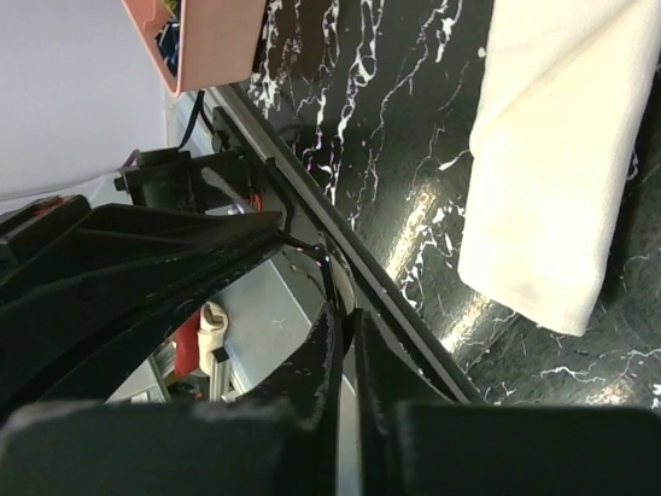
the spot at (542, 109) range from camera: 21.8 cm
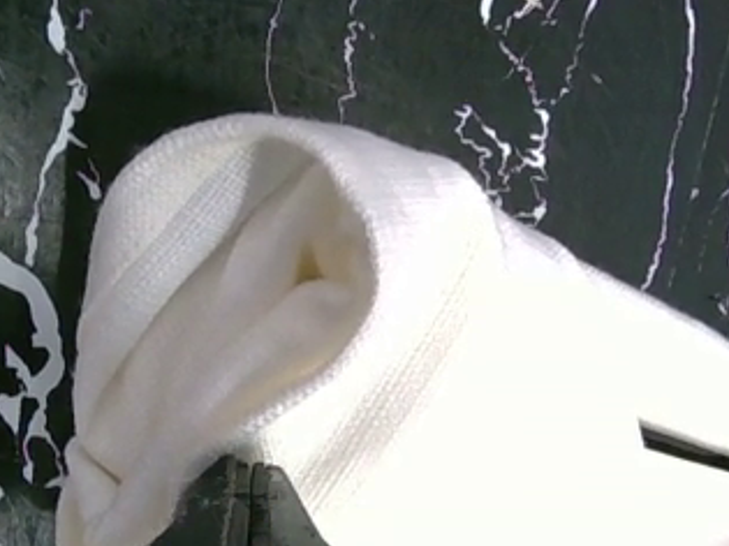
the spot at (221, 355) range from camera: 12.6 cm
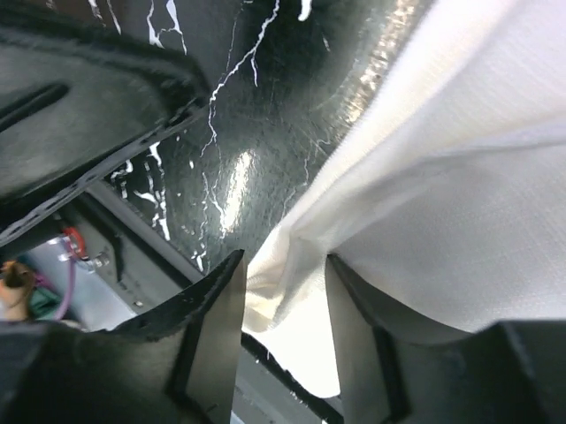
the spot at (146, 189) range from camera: 23.2 cm
